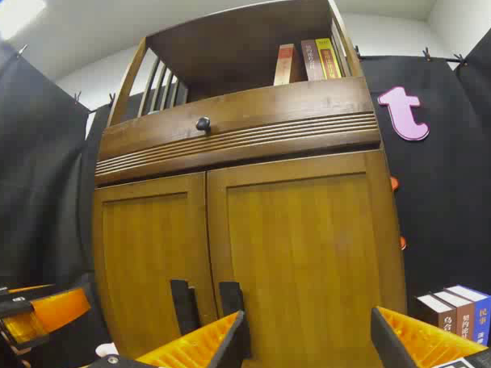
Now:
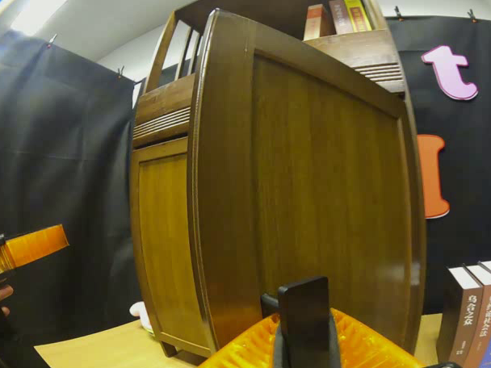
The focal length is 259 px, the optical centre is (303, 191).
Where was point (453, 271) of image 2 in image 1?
[422, 299]
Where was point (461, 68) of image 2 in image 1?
[413, 108]
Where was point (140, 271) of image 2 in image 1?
[107, 316]
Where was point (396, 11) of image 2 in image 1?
[357, 51]
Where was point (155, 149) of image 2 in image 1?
[121, 189]
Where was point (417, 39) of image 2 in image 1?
[373, 81]
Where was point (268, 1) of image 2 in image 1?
[242, 35]
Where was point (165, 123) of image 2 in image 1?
[131, 162]
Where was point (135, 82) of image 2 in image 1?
[89, 111]
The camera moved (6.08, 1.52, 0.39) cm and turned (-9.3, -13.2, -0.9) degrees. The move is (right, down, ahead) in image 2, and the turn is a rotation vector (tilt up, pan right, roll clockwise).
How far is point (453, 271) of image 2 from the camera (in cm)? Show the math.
Same point in image 1: (422, 299)
Lens distortion: too large to triangulate
Depth by eye: about 47.5 cm
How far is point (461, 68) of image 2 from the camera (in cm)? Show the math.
Same point in image 1: (413, 108)
Lens distortion: too large to triangulate
Depth by eye: about 76.8 cm
